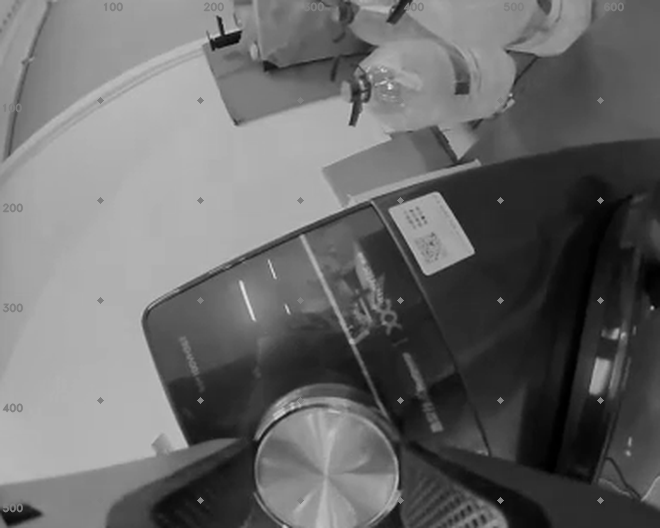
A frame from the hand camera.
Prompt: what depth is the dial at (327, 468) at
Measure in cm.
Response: The estimated depth of the dial at (327, 468) from the camera is 7.8 cm.

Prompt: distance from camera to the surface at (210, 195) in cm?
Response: In this image, the depth of the surface at (210, 195) is roughly 92.8 cm.

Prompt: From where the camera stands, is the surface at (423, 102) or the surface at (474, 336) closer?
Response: In the comparison between the surface at (423, 102) and the surface at (474, 336), the closer to the camera is the surface at (474, 336).

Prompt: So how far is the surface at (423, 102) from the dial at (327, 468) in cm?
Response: The dial at (327, 468) lies at a distance from the surface at (423, 102) of about 78.0 cm.

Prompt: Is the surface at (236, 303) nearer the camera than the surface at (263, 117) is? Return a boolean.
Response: True

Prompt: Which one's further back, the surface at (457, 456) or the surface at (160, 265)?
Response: Of the surface at (457, 456) and the surface at (160, 265), the one sitting further away is the surface at (160, 265).

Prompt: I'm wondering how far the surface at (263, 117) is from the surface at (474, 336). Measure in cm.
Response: As the crow flies, the surface at (474, 336) to the surface at (263, 117) is 115.1 cm.

